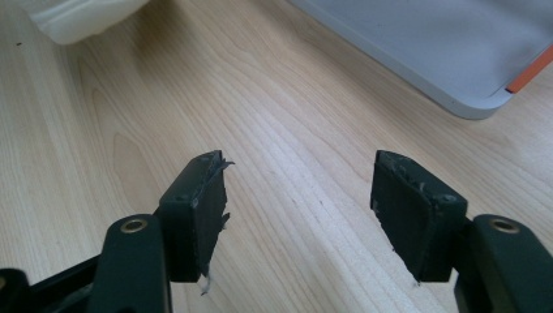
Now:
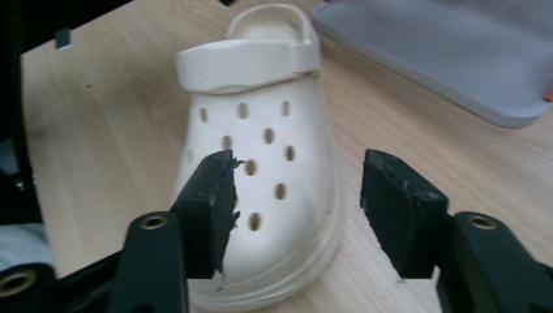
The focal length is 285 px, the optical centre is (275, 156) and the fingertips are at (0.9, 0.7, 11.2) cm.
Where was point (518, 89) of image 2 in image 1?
[482, 76]
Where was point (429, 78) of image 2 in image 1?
[391, 58]
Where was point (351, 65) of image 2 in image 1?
[311, 38]
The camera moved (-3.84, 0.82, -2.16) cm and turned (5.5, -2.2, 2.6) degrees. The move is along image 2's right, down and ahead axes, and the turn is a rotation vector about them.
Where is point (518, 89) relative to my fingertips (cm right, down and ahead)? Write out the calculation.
Match in image 1: (482, 76)
Lens distortion: small
Without the rotation = (482, 76) rotated by (-5.5, 2.2, -2.6) degrees = (491, 93)
Disparity in x = 491 - 518 = -27 px
Pixels from centre = 491 - 275 = 216 px
Depth = (focal length * move right - pixels from centre * move ahead) / disparity = (285 * (-3.84) - 216 * (-2.16)) / (-27) = (-1094.4 - (-466.56)) / (-27) = -627.84 / (-27) = 23.3 cm
Right of the camera ≈ 20.1 cm
Down from the camera ≈ -5.5 cm
From the fingertips = (right, down, depth) - fingertips = (20.1, -5.5, 23.3) - (0.9, 0.7, 11.2) = (19.2, -6.2, 12.1) cm
Between the fingers? no
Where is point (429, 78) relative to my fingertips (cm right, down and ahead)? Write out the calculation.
Match in image 1: (391, 58)
Lens distortion: small
Without the rotation = (391, 58) rotated by (-5.5, 2.2, -2.6) degrees = (396, 81)
Disparity in x = 396 - 429 = -33 px
Pixels from centre = 396 - 275 = 121 px
Depth = (focal length * move right - pixels from centre * move ahead) / disparity = (285 * (-3.84) - 121 * (-2.16)) / (-33) = (-1094.4 - (-261.36)) / (-33) = -833.04 / (-33) = 25.2 cm
Right of the camera = (x - centre x) * depth / focal length = (429 - 275) * 25.2 / 285 = 13.6 cm
Down from the camera = (y - centre y) * depth / focal length = (78 - 156) * 25.2 / 285 = -6.9 cm
From the fingertips = (right, down, depth) - fingertips = (13.6, -6.9, 25.2) - (0.9, 0.7, 11.2) = (12.7, -7.6, 14.0) cm
Between the fingers? no
